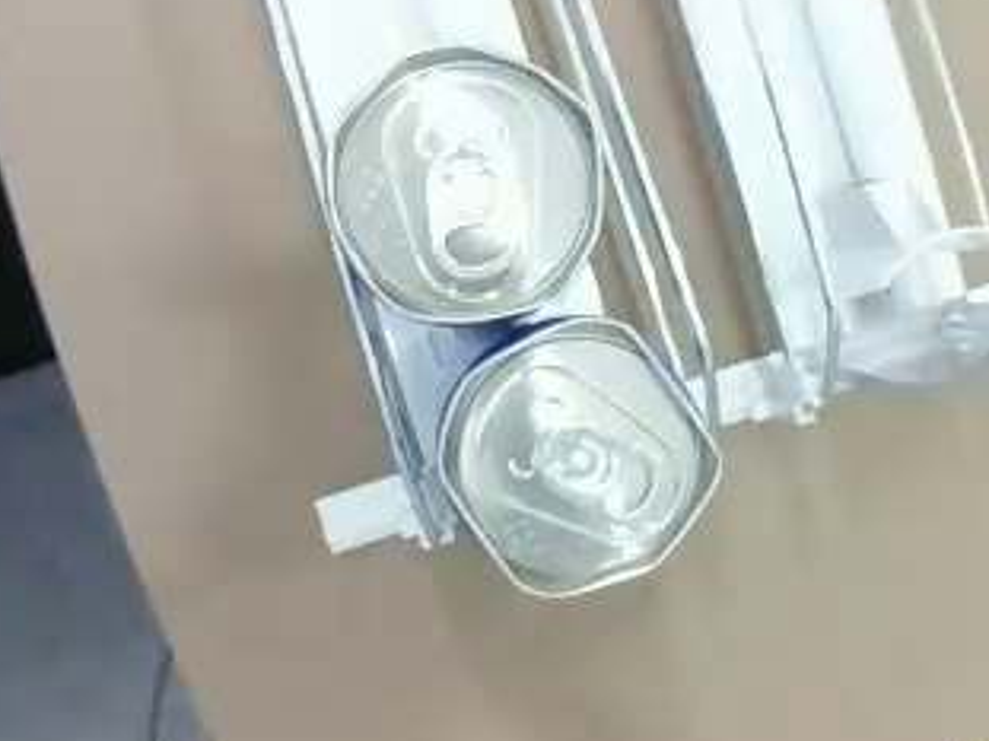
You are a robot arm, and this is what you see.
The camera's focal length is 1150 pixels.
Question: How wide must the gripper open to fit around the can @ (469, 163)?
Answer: Approximately 1.9 inches

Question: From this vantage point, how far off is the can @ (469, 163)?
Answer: Approximately 7.9 inches

